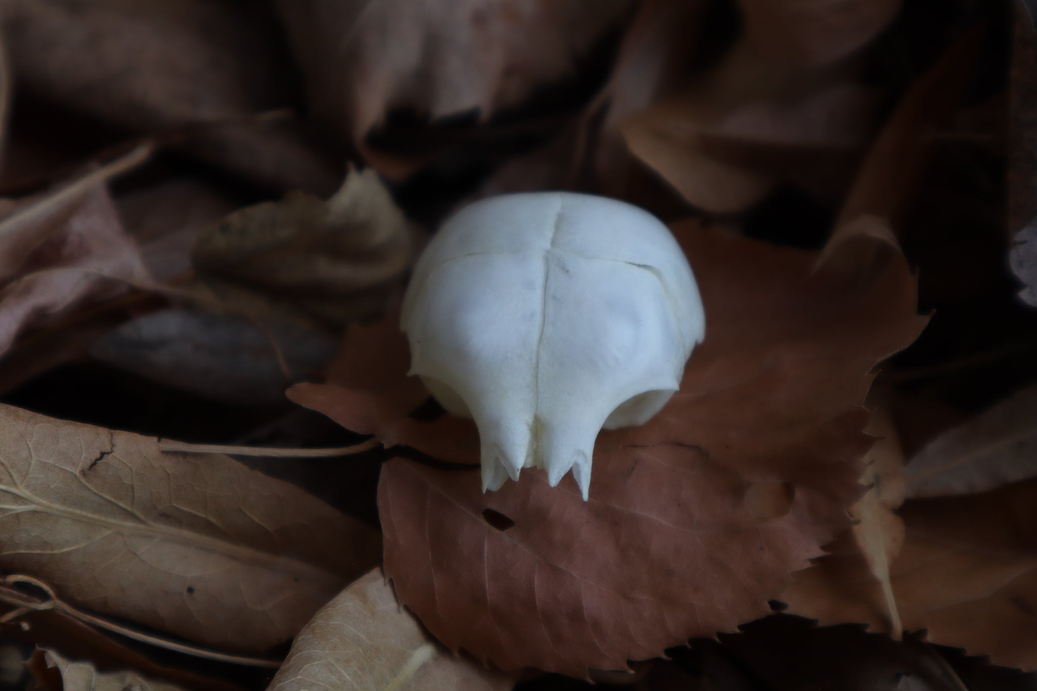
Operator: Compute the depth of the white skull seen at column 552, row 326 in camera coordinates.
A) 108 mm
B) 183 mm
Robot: A) 108 mm
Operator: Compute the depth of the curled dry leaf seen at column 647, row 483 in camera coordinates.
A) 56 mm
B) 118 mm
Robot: B) 118 mm
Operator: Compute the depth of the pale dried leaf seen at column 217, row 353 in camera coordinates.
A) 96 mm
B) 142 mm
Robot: B) 142 mm
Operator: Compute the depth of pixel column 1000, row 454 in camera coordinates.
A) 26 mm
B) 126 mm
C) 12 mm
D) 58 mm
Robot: B) 126 mm
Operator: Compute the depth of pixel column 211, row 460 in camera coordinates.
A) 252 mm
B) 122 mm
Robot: B) 122 mm
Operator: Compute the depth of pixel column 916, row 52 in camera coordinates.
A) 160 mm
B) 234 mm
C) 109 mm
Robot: A) 160 mm
